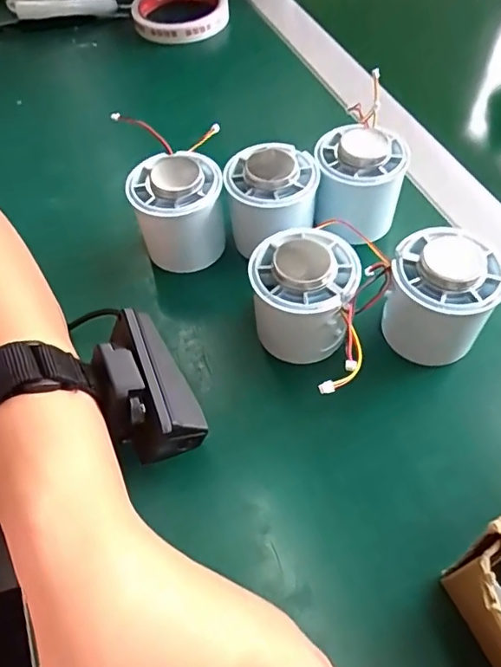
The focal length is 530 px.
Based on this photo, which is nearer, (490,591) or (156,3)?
(490,591)

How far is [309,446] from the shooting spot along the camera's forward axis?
0.875 feet

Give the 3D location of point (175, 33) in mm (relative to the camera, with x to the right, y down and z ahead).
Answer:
(-70, -279, 489)

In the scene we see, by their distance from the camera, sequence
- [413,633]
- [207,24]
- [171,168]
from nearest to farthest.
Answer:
1. [413,633]
2. [171,168]
3. [207,24]

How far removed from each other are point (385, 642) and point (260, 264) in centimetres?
17.8

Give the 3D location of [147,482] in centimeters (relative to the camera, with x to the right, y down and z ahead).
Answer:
(-4.8, 7.0, 24.6)

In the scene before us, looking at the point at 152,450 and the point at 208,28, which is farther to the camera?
the point at 208,28

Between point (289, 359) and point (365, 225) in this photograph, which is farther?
point (365, 225)

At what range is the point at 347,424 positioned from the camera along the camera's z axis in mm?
272

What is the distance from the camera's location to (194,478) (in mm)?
252

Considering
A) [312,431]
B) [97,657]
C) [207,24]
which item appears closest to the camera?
[97,657]

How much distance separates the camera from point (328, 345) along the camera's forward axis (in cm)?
28.4

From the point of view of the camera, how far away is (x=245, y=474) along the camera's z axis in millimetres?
256

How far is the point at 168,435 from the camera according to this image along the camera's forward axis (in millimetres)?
231

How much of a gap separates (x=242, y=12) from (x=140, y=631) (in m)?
0.54

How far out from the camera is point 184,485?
248 mm

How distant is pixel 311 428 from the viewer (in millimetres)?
272

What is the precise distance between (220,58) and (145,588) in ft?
1.61

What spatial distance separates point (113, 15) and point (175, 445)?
1.565 feet

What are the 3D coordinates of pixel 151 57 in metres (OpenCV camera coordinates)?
(-0.095, -0.263, 0.503)

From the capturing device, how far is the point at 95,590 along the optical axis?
15.9 cm

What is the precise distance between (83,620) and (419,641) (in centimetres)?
14.0

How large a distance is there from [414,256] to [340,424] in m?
0.09
